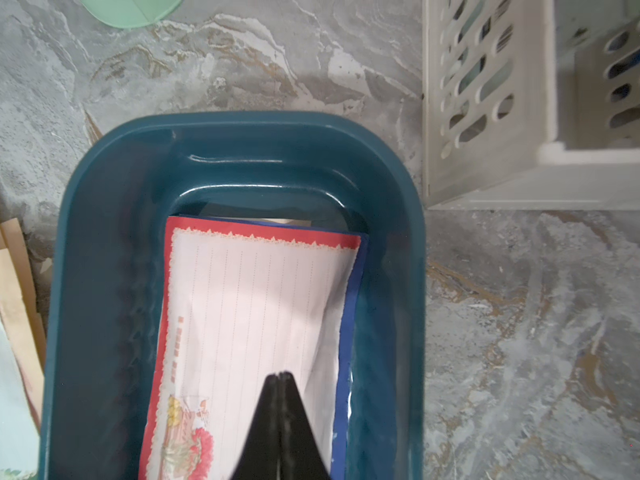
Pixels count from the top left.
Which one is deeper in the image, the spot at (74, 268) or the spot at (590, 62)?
the spot at (590, 62)
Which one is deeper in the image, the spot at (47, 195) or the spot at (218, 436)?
the spot at (47, 195)
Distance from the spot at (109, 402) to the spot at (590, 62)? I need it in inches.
12.7 inches
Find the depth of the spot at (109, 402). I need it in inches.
5.4 inches
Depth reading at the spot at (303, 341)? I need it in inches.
6.2 inches
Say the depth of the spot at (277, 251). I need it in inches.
6.1 inches
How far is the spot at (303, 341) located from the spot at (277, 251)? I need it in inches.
2.0 inches
